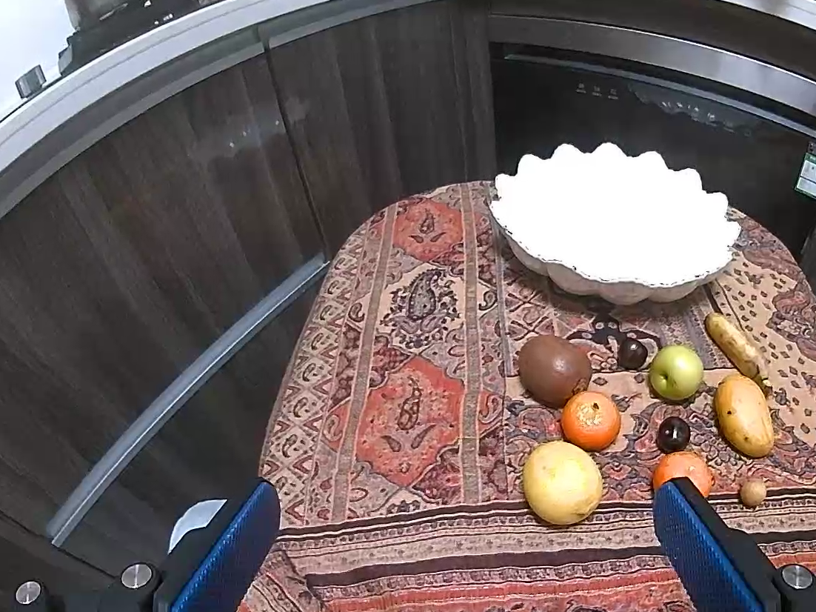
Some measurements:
Input: Identify the one closer to the camera: the white scalloped bowl or the patterned cloth.
Output: patterned cloth
Input: Identify the one closer to the camera: the brown fruit at (552, 367) or the big yellow fruit at (560, 477).
Output: big yellow fruit
Input: Next, the distance between the white scalloped bowl at (568, 213) and the big yellow fruit at (560, 477). Report lengths in centimetres. Just the number.
Output: 37.0
Input: I'm about to grab the brown fruit at (552, 367). How wide is it, in centimetres? Just the number.
Output: 5.8
